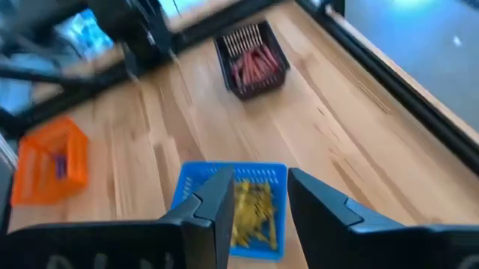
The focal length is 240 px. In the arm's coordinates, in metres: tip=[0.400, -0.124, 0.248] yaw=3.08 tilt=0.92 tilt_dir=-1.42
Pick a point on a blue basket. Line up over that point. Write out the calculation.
Blue basket: at (258, 172)
Where the gripper would land: (302, 244)
Offset right in the picture ≈ -0.047 m
Offset up in the picture ≈ 0.088 m
Picture right, in the arm's axes = (cos(yaw), sin(yaw)) = (cos(3.08), sin(3.08)) = (-0.998, 0.062)
Picture up, in the arm's axes = (-sin(yaw), cos(yaw)) = (-0.062, -0.998)
Move = offset right × picture right + offset up × picture up = -0.047 × (-0.998, 0.062) + 0.088 × (-0.062, -0.998) = (0.041, -0.091) m
Target = tip + move = (0.400, -0.124) + (0.041, -0.091) = (0.441, -0.215) m
Length of the move = √(0.041² + (-0.091)²) = 0.100 m
Lined up before the move (within 0.02 m)? 0.100 ≥ 0.02, so no
